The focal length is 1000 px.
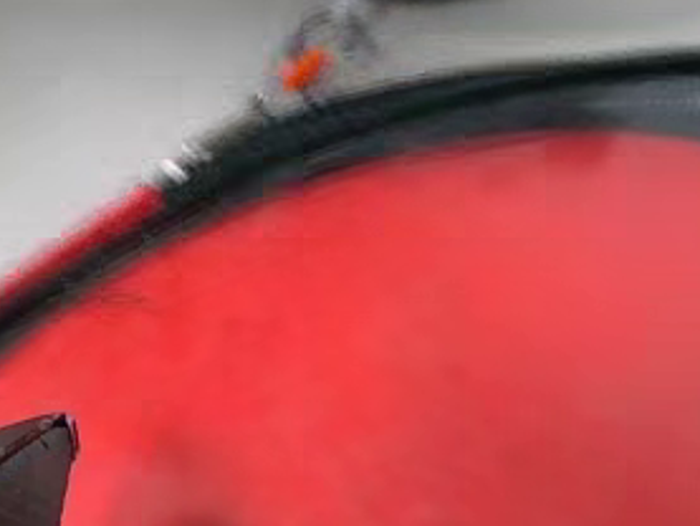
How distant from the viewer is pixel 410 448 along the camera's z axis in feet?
0.394

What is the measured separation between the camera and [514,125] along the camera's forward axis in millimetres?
160

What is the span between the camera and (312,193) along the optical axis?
0.150 m

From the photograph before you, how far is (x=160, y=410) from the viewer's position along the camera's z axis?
0.124 meters

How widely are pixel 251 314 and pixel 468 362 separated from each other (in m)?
0.030

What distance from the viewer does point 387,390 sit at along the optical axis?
4.94 inches

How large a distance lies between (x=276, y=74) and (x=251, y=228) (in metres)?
0.048

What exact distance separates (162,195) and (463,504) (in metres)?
0.064

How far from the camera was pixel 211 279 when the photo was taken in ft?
0.453

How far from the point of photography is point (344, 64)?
7.21 inches

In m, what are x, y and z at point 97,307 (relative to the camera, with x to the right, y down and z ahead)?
(-0.035, 0.006, 0.136)

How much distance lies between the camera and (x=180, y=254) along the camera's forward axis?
0.141 metres

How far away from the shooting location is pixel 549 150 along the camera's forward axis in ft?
0.509

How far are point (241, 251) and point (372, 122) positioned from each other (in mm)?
33

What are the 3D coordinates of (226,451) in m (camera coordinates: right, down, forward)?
(-0.015, 0.023, 0.120)

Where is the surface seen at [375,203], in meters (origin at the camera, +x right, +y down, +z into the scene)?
(0.003, -0.008, 0.146)

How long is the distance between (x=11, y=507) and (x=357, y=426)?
50 millimetres
